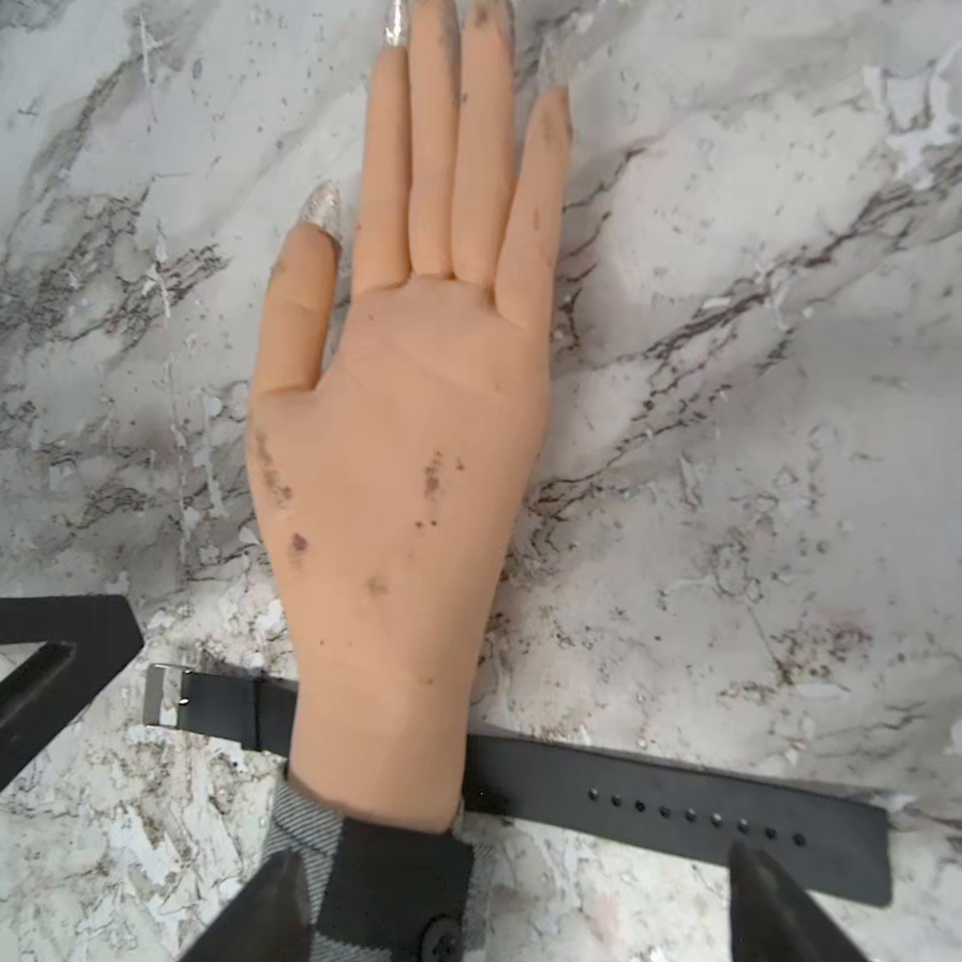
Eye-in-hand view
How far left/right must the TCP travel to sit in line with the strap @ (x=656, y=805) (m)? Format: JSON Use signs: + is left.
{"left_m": -0.038}
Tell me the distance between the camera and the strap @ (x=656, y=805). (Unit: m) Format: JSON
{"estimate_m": 0.159}
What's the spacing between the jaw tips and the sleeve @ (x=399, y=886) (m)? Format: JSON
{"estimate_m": 0.056}
